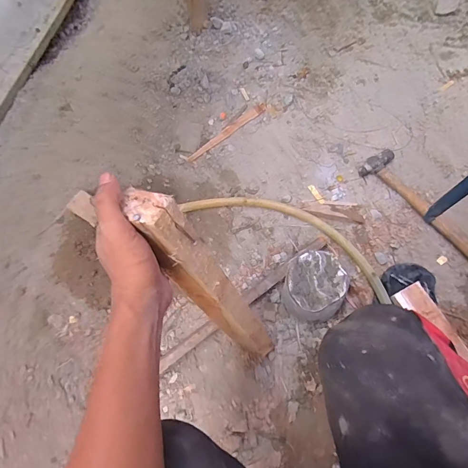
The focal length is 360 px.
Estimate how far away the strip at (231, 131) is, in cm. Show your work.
Edges: (187, 159), (265, 104)
Real span ≈ 25.4 cm
Apparent span = √((265 - 187)² + (159 - 104)²) = 95 px
Distance = focal length × real span / apparent span = 360 × 25.4 / 95 = 96.3 cm
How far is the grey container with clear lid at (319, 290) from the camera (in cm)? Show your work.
Edges: (315, 250), (315, 322)
Real span ≈ 13.9 cm
Apparent span = 322 - 250 = 72 px
Distance = focal length × real span / apparent span = 360 × 13.9 / 72 = 69.5 cm
